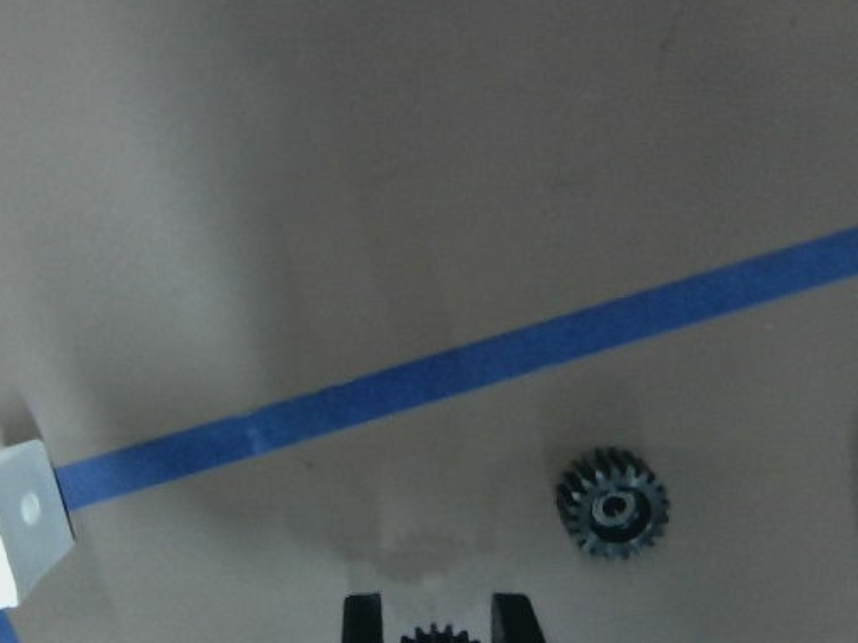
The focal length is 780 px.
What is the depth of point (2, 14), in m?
0.144
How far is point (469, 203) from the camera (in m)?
0.156
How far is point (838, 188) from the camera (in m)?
0.157
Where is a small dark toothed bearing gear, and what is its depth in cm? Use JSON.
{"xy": [613, 501], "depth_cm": 16.7}
